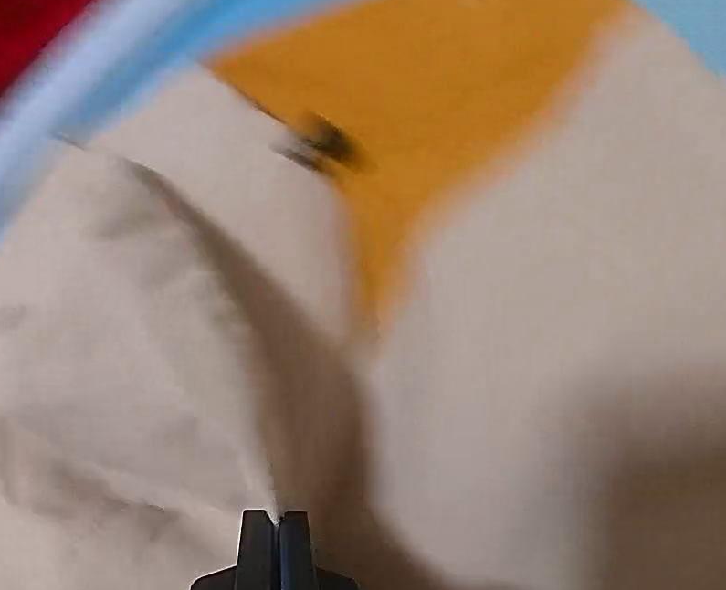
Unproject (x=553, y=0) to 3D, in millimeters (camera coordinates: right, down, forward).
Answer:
(85, -127, 209)

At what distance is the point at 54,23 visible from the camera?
1.471 feet

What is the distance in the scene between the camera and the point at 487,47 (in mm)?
213

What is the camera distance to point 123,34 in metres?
0.404

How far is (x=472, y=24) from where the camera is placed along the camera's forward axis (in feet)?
0.730

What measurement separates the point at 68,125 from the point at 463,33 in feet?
1.072

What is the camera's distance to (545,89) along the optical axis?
7.51 inches

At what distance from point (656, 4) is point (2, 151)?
508 mm

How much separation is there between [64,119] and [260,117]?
10.25 inches

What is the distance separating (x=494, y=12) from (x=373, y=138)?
0.085 metres

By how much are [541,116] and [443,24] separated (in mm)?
76

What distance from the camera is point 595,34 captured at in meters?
0.191

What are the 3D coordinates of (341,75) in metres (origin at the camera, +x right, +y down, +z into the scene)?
(-0.007, -0.098, 0.238)

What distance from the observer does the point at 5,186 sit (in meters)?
0.402

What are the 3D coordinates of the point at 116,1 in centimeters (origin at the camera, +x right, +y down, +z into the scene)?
(-22.2, -29.7, 46.0)

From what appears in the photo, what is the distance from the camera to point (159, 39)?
38.4 centimetres

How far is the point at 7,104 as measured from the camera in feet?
1.580
